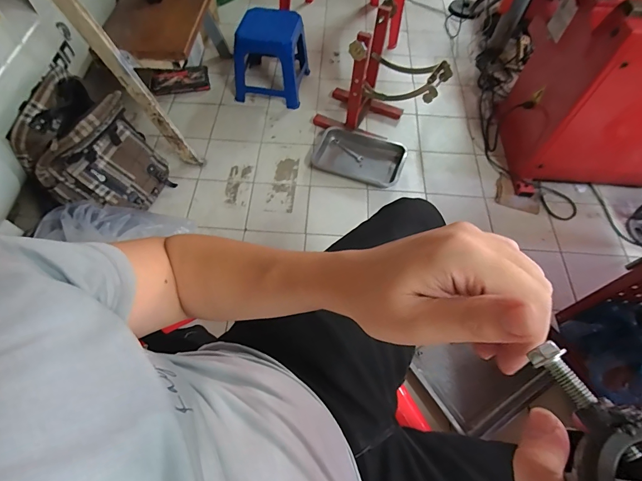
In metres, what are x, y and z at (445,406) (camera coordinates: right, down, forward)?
(0.304, 0.410, 0.879)

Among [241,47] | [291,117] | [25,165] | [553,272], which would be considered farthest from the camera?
[291,117]

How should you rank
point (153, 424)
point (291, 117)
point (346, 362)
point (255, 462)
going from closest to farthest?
point (153, 424) < point (255, 462) < point (346, 362) < point (291, 117)

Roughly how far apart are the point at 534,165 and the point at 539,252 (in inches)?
10.85

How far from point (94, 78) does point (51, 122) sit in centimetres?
65.7

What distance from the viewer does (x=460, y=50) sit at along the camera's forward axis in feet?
5.117

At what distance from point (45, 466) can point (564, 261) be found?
1.273 meters

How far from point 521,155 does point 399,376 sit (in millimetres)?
1002

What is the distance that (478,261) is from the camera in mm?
168

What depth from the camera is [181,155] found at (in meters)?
1.185

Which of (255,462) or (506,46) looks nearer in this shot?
(255,462)

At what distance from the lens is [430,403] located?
0.884 metres

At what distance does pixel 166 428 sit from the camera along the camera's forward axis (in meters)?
0.184

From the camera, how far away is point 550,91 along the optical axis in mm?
1077

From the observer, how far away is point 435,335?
17.0 cm

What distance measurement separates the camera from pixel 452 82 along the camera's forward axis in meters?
1.470

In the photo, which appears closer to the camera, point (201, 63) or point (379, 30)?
point (379, 30)

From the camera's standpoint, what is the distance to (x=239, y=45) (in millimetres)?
1235

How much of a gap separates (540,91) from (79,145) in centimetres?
128.8

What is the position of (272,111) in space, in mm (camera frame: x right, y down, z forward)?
(-192, -502, 1388)

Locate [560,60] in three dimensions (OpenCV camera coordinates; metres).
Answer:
(0.666, -0.502, 1.044)

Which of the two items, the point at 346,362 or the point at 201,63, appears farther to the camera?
the point at 201,63

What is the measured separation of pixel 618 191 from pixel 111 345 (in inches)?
58.34
